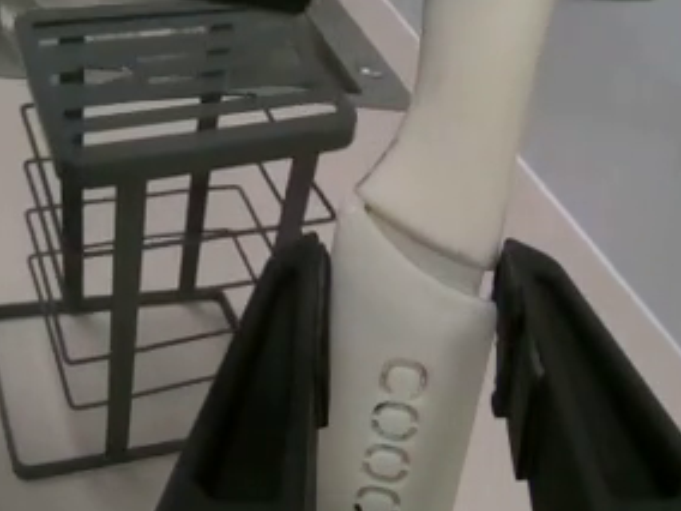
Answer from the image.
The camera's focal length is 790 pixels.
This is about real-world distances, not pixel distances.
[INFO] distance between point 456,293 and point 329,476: 35 millimetres.
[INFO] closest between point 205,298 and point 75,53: Point 75,53.
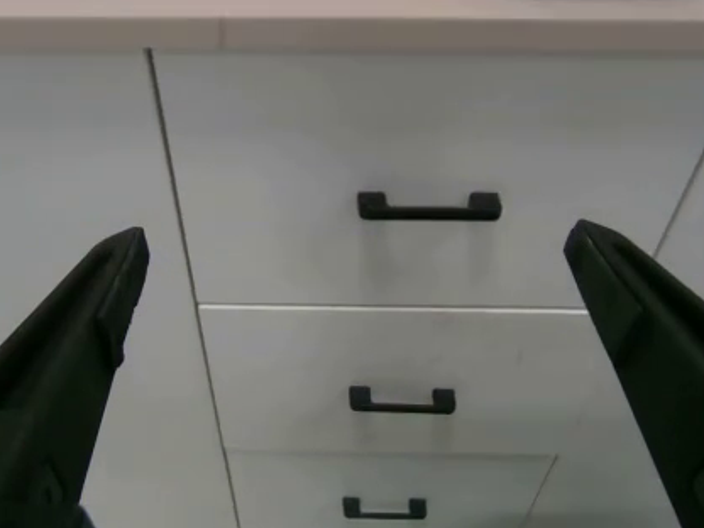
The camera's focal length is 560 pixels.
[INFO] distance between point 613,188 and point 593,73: 89 millimetres.
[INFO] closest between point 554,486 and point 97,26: Point 97,26.
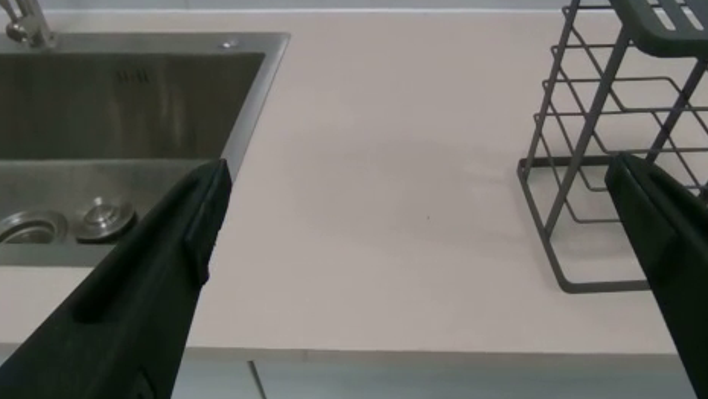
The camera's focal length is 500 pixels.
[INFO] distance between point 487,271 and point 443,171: 122 millimetres.
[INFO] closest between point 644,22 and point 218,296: Point 644,22.
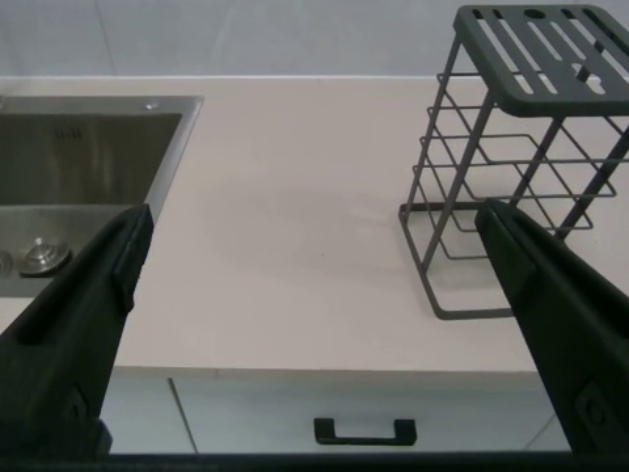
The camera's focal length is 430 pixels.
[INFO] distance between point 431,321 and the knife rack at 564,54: 216 millimetres.
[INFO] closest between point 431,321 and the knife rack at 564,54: The knife rack at 564,54.
